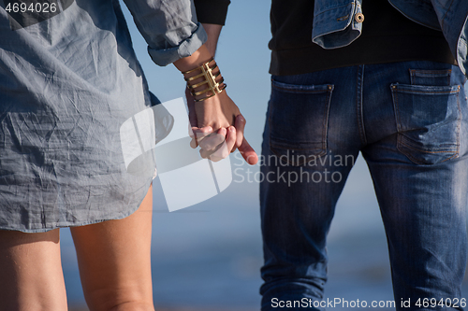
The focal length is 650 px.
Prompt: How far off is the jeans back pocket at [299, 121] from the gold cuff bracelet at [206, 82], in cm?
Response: Straight line: 19.7cm.

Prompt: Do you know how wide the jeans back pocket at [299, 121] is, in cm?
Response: 14.8cm, roughly.

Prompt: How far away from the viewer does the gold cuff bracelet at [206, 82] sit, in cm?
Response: It's about 110.7cm away.

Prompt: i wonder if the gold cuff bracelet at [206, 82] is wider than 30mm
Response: Yes

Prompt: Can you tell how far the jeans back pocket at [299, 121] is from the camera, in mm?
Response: Roughly 1193mm from the viewpoint.

